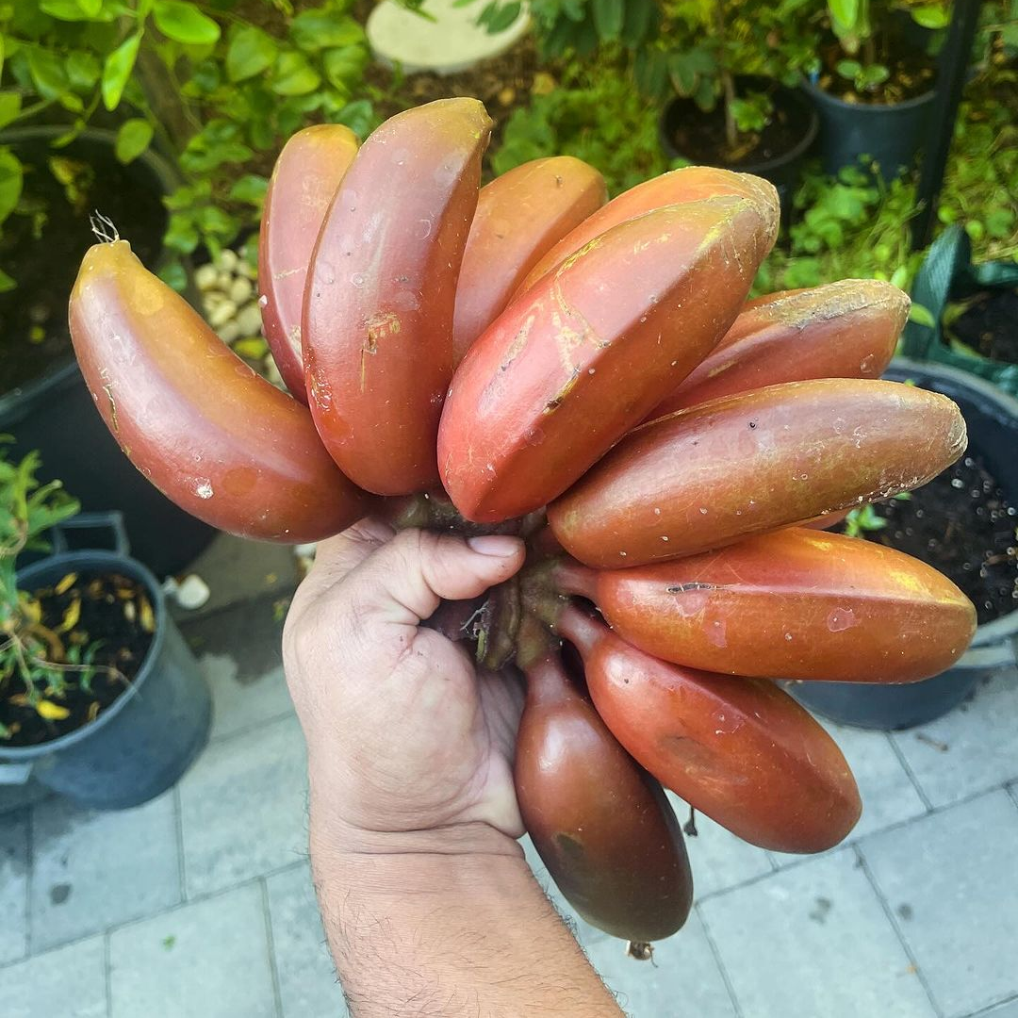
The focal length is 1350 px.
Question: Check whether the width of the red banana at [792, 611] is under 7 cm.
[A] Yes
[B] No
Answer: A

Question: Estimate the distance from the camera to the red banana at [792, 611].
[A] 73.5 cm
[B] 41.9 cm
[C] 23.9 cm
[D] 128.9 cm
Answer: B

